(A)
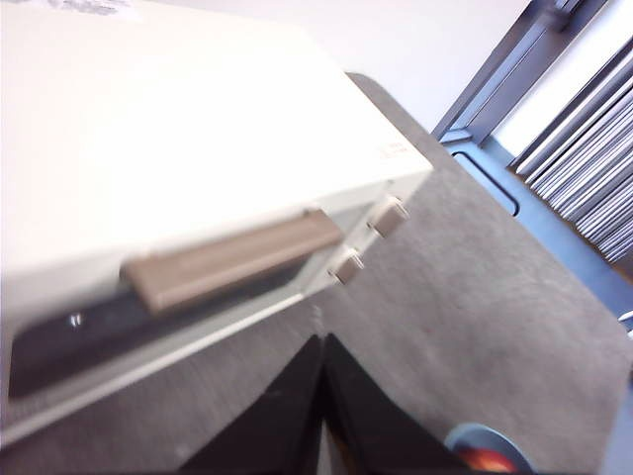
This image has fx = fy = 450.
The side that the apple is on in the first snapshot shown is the right.
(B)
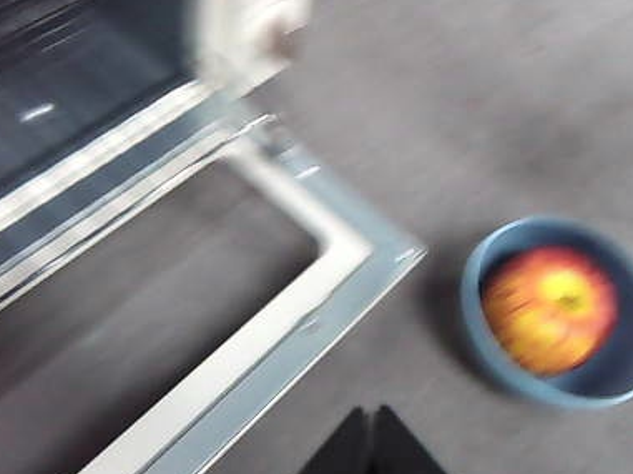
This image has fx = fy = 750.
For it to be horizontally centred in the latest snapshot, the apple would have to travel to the left.
